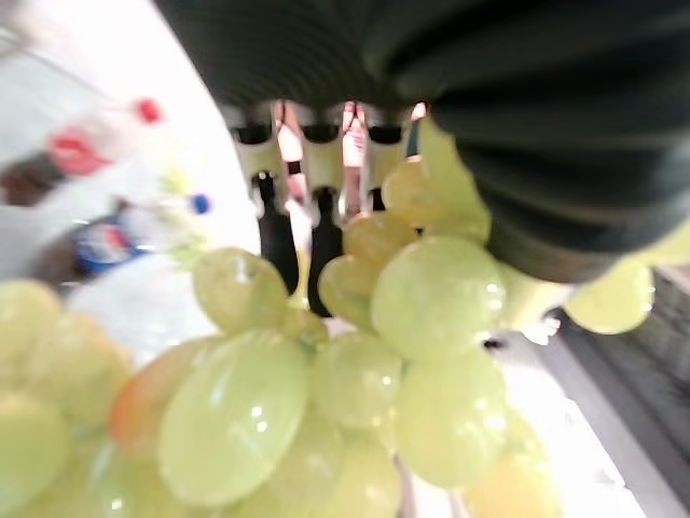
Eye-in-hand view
Q: Verify: pixel 353,231 has smaller depth from the camera than pixel 502,436. Return a boolean.
A: false
Q: How far does the camera sit from pixel 118,392 in m? Round it.
A: 0.08 meters
Q: Give me the depth of pixel 188,366. Measure in m. Round it.
A: 0.08 meters
